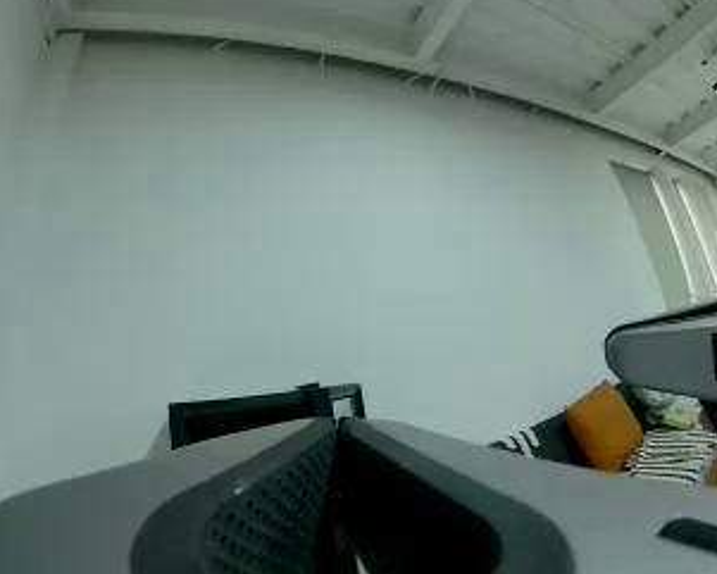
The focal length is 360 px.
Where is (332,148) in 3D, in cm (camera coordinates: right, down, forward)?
(-14.5, -77.9, 192.3)

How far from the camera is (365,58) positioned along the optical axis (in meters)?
2.122

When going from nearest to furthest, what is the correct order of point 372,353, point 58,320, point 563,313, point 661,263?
point 58,320
point 372,353
point 563,313
point 661,263

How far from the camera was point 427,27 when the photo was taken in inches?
80.69

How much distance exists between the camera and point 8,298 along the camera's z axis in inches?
41.37

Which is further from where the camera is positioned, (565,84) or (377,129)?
(565,84)

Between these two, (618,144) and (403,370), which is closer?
(403,370)

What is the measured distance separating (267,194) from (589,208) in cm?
275.2

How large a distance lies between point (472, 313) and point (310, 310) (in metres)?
0.915

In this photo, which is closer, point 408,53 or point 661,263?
point 408,53

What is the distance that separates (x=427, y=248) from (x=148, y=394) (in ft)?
4.987

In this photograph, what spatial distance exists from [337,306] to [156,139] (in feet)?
3.984

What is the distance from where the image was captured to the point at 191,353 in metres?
1.341

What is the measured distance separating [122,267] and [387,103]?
1.896m

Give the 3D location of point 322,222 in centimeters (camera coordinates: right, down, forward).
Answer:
(-17.7, -31.9, 175.3)

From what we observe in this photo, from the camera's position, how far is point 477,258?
2.094m

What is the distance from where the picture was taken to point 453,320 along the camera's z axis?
1.881 m

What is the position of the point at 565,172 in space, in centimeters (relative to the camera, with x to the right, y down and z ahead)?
(185.5, -98.4, 285.9)

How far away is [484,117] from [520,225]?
0.975 meters

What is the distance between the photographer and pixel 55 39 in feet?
4.489

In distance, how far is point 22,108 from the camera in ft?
3.976

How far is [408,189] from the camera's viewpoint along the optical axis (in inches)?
80.77

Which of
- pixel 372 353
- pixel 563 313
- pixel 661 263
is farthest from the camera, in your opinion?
pixel 661 263
